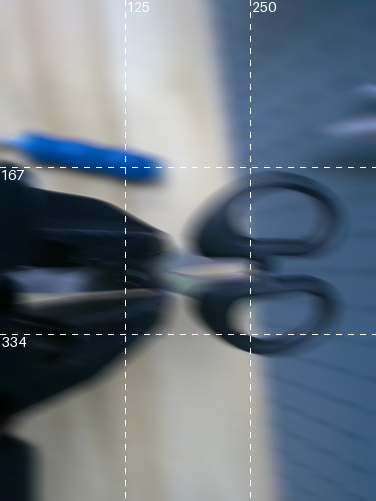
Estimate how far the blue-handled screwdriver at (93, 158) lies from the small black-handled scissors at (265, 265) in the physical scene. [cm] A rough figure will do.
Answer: approx. 15cm
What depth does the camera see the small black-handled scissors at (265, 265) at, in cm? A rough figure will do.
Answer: approx. 9cm
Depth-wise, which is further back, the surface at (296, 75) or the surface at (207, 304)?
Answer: the surface at (296, 75)
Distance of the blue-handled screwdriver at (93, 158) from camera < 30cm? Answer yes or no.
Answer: yes
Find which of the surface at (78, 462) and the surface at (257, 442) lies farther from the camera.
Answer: the surface at (257, 442)
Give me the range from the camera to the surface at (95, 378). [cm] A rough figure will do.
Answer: approx. 7cm
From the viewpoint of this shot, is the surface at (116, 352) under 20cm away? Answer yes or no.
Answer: yes
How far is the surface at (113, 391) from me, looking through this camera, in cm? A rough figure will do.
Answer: approx. 21cm
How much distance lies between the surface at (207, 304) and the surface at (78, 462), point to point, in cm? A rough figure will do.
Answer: approx. 18cm
